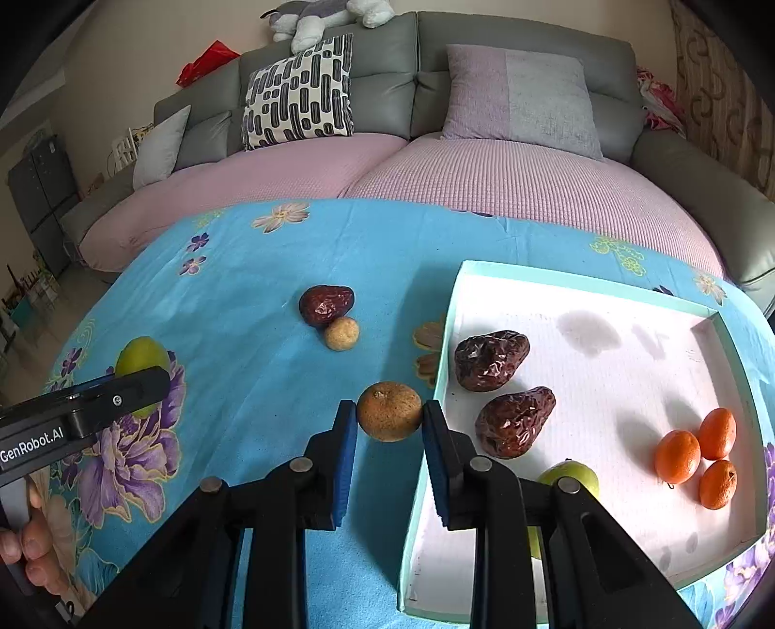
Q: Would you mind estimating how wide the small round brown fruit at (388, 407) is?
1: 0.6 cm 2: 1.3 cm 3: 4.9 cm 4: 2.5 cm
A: 4
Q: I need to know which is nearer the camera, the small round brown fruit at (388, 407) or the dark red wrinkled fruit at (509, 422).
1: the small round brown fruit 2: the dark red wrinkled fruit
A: 1
